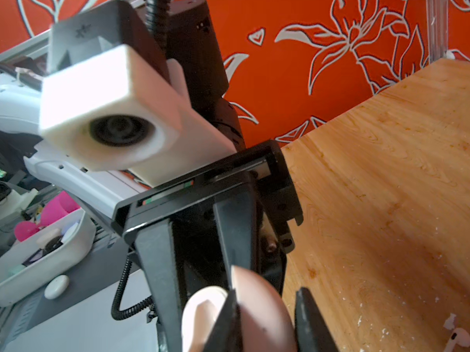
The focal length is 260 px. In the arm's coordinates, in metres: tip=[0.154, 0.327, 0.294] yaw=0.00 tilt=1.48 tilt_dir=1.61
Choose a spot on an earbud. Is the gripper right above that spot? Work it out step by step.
Earbud: pixel (459, 339)
Going straight down, the gripper lands at: (272, 303)
Error right in the picture ~ 0.108 m
Error up in the picture ~ 0.089 m (measured parallel to the ground, though from here the point appears below the landing spot)
Picture right, in the arm's axes = (cos(yaw), sin(yaw)) = (cos(0.00), sin(0.00)) = (1.000, 0.000)
Picture up, in the arm's axes = (-sin(yaw), cos(yaw)) = (0.000, 1.000)
Move = error right * picture right + error up * picture up = 0.108 * (1.000, 0.000) + 0.089 * (0.000, 1.000) = (0.108, 0.089) m
New position = tip + move = (0.154, 0.327) + (0.108, 0.089) = (0.262, 0.416) m
Distance to move = sqrt(0.108**2 + 0.089**2) = 0.140 m
Lined up (within 0.02 m)? 0.140 >= 0.02, so no
